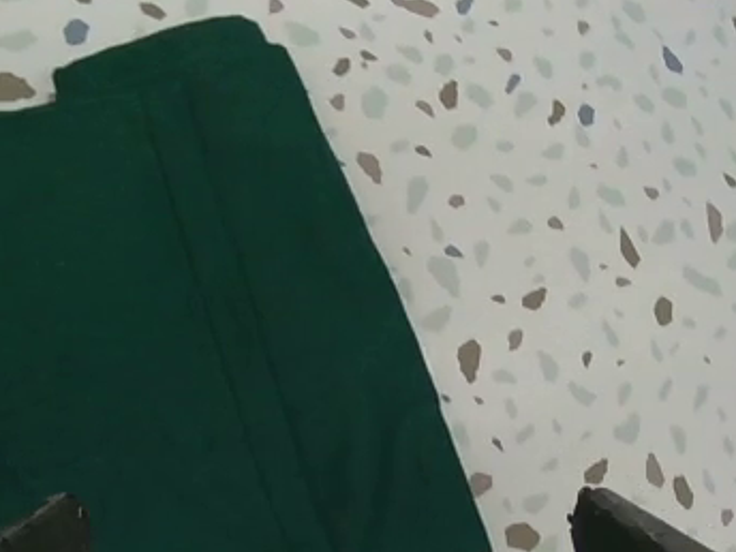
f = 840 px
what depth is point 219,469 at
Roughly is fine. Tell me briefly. From the lens, point 219,469 is about 40 cm away.
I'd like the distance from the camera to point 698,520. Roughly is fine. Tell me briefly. The range from the camera to point 698,520 is 48 cm.
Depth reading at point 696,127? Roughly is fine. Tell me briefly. The camera depth at point 696,127 is 57 cm.
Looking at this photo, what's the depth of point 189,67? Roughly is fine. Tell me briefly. The distance from the camera to point 189,67 is 43 cm.
